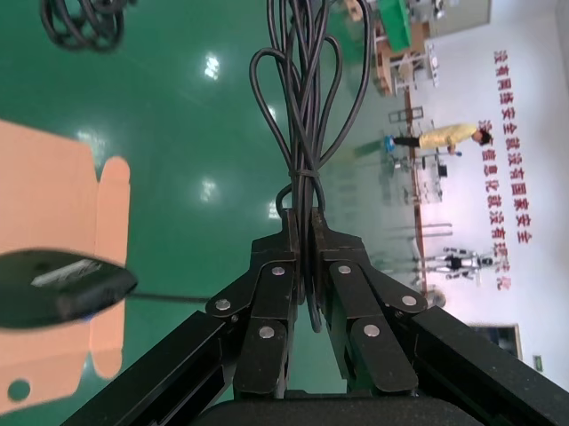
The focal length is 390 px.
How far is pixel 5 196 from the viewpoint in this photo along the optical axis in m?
0.426

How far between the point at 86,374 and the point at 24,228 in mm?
200

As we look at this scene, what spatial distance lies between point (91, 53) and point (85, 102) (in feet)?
0.296

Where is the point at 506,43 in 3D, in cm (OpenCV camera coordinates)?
(265.2, -203.7, 466.2)

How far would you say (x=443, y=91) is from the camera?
492.4 cm

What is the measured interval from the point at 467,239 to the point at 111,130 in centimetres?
510.0

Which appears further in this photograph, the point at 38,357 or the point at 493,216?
the point at 493,216

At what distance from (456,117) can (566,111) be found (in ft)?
3.860

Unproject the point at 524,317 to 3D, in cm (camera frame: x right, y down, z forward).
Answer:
(293.9, 128.0, 473.5)

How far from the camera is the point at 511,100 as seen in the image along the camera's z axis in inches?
184.51

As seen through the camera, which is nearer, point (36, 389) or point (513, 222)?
point (36, 389)

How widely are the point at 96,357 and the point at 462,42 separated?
5468mm

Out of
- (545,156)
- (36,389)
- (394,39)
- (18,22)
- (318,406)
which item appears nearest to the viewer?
(318,406)

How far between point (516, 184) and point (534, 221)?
49.6 centimetres

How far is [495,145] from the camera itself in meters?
4.784

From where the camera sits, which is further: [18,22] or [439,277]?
[439,277]

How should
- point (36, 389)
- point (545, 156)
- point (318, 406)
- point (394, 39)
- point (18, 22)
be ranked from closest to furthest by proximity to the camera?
1. point (318, 406)
2. point (36, 389)
3. point (18, 22)
4. point (394, 39)
5. point (545, 156)

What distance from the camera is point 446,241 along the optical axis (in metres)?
5.089

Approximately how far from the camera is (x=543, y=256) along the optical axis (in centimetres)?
464.5

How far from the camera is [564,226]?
4.561 metres

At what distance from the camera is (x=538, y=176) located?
15.171 feet

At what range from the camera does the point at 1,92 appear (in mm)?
491

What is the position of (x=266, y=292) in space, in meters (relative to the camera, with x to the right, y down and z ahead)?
(-0.005, 0.022, 0.106)
